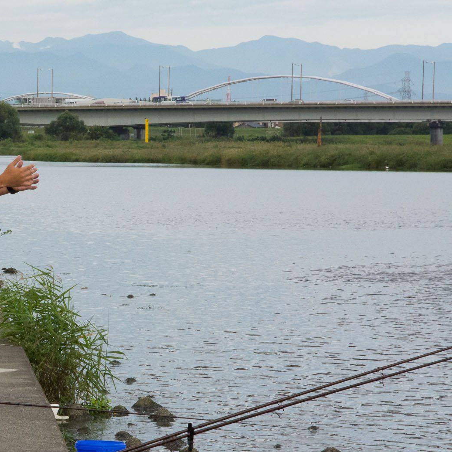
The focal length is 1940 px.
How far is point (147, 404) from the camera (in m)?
17.16
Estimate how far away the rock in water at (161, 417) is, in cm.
1676.6
